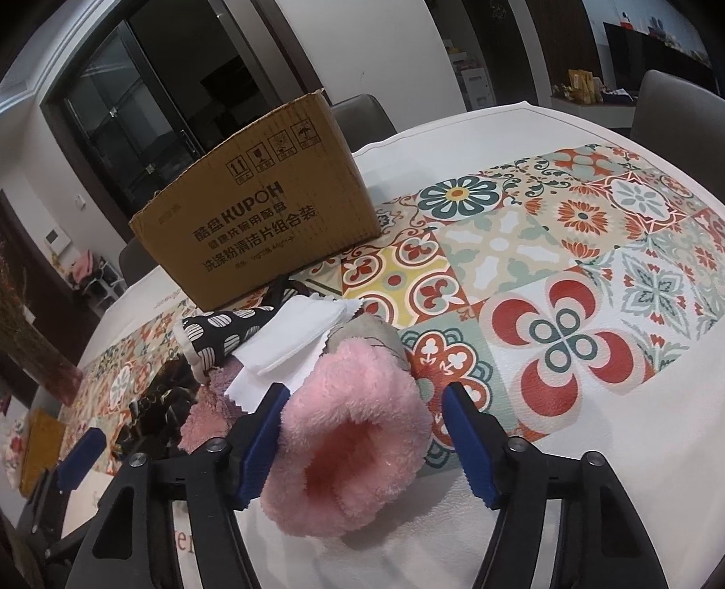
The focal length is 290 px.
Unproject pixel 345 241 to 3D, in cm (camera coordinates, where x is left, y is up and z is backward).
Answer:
(1.6, 5.2, -28.0)

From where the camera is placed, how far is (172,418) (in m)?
0.169

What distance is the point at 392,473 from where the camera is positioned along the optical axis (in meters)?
0.095

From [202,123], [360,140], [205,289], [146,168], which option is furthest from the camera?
[202,123]

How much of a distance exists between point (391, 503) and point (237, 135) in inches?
10.89

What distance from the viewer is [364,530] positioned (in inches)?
4.43

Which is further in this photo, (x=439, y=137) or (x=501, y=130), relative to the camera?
(x=439, y=137)

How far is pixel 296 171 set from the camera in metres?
0.226

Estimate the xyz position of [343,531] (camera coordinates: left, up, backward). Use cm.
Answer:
(0.9, -10.5, -9.7)

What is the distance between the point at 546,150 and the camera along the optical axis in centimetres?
29.4

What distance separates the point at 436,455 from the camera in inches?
5.08

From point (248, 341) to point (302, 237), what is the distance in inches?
4.63

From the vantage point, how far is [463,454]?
8.4 centimetres

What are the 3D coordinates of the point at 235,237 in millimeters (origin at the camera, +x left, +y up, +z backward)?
(123, 57, -259)

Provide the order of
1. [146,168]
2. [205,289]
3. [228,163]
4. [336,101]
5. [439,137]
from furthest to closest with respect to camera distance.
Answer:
1. [146,168]
2. [336,101]
3. [439,137]
4. [205,289]
5. [228,163]

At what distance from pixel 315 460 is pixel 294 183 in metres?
0.213

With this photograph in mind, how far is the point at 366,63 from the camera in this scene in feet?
3.242

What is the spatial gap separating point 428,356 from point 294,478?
110 mm

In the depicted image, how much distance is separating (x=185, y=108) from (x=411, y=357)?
3986mm

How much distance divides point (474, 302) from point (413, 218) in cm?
13.3

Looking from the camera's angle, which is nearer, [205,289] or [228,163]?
[228,163]

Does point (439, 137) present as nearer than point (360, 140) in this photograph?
Yes

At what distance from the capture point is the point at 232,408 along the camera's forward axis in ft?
0.500
